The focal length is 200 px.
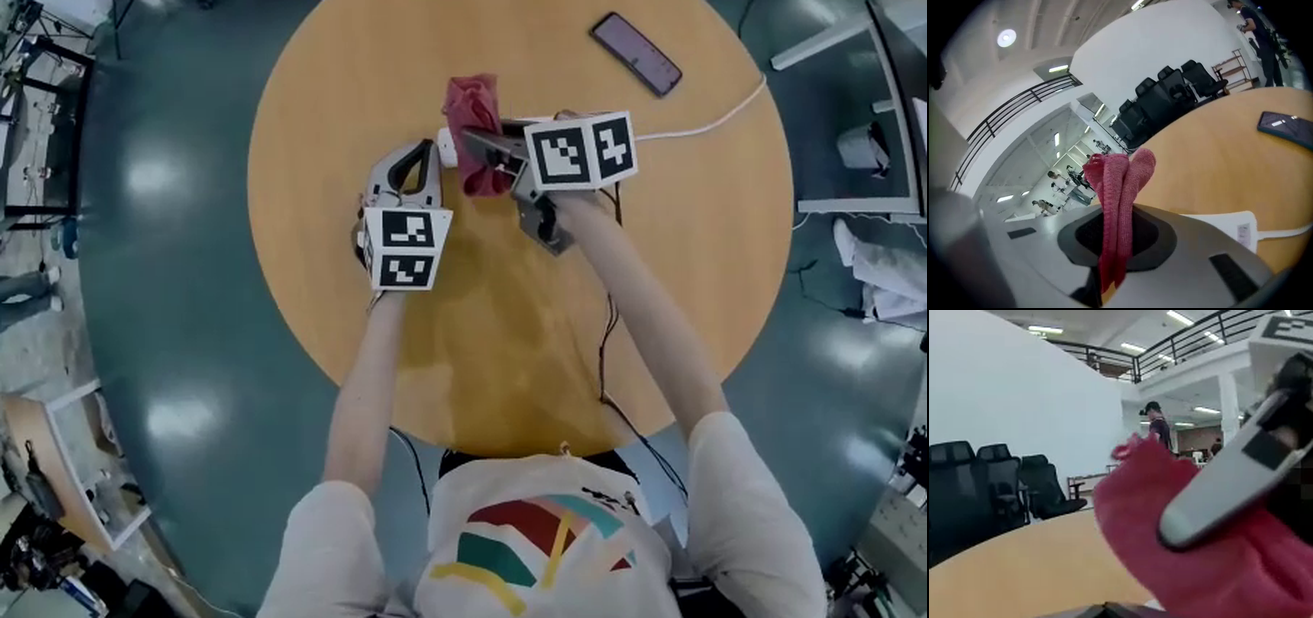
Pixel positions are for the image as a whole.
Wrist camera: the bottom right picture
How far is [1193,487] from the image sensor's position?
3.91 inches

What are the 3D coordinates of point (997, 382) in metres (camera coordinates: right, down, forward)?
(-1.539, -1.102, 2.328)

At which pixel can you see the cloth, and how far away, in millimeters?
[1213, 550], 88 millimeters

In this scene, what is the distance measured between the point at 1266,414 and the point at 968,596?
359mm

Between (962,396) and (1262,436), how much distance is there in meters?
2.84

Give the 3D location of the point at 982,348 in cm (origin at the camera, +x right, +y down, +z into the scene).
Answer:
(-172.6, -157.4, 221.0)

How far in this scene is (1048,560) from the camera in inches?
12.04

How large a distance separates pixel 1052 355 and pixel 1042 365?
29.3 centimetres

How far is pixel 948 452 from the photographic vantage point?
1185 mm

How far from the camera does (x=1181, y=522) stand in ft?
0.32

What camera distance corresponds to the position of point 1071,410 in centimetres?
310.9

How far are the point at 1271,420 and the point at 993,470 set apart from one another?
215.3cm

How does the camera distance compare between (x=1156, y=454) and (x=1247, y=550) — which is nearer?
(x=1247, y=550)

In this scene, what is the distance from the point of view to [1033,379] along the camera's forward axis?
2.69 meters

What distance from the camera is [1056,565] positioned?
28.8cm

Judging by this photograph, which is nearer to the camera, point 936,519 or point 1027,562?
point 1027,562

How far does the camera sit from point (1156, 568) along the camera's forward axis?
0.10 metres

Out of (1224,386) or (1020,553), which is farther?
(1224,386)
